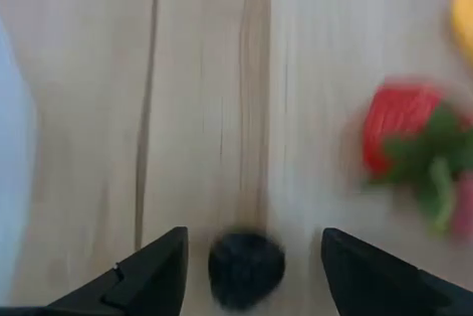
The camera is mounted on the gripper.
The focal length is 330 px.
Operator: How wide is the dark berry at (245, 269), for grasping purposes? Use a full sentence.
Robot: The true width of the dark berry at (245, 269) is 0.022 m.
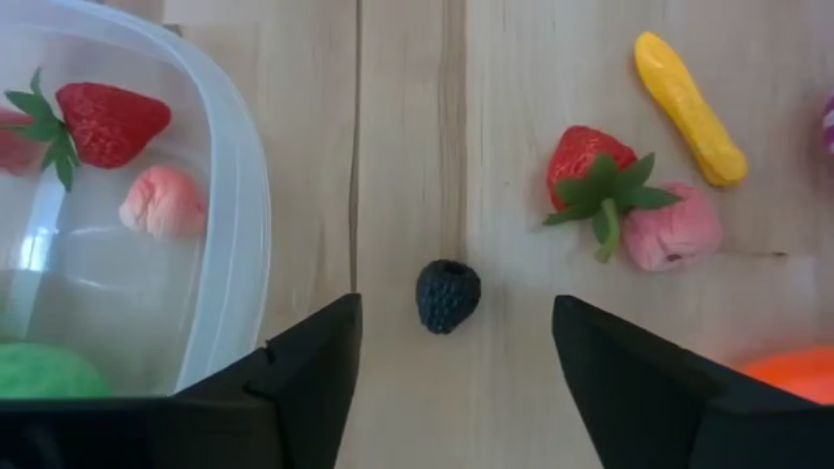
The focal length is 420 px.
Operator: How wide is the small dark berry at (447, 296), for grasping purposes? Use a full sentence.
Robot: The true width of the small dark berry at (447, 296) is 0.022 m.
